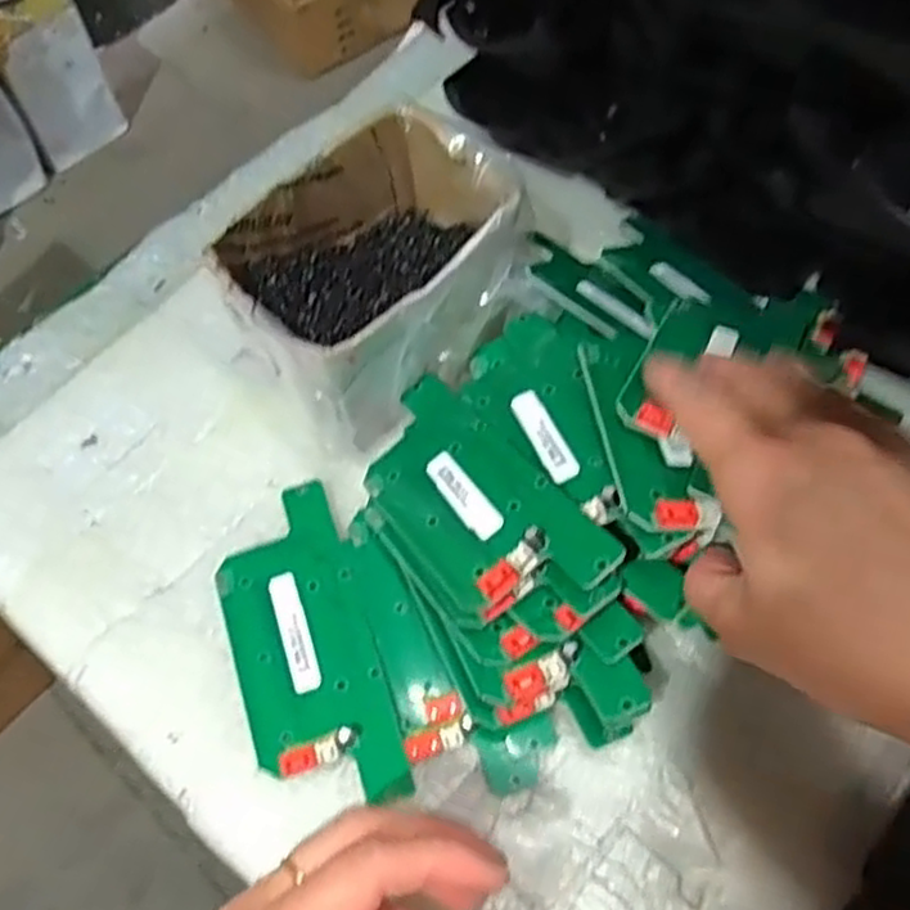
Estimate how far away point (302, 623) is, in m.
0.354
